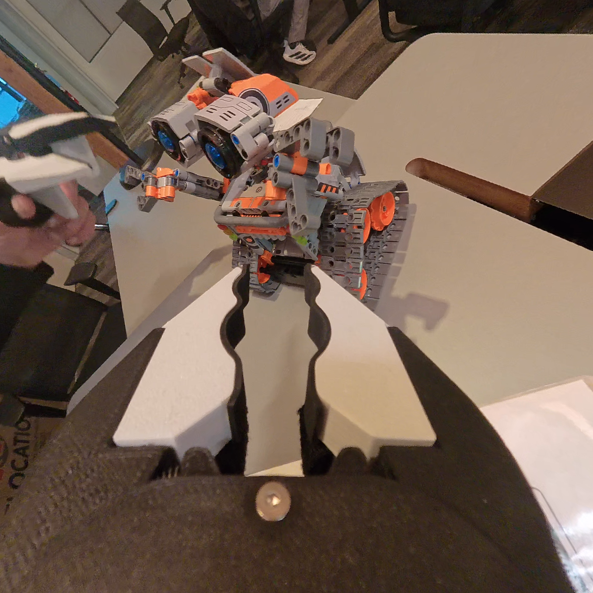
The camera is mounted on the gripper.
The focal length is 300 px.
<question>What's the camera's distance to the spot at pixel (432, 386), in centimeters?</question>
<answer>The camera is 7.7 cm from the spot at pixel (432, 386).</answer>
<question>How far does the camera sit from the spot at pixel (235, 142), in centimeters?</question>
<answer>I'd estimate 16.0 cm.</answer>
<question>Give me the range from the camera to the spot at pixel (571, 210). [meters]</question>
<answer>Depth: 0.230 m.</answer>
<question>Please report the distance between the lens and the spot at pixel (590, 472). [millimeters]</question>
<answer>170 mm.</answer>
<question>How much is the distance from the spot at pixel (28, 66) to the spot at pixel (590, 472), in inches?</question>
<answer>Somewhere around 57.3 in.</answer>
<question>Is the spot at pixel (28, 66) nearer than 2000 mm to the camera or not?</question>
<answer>Yes.</answer>
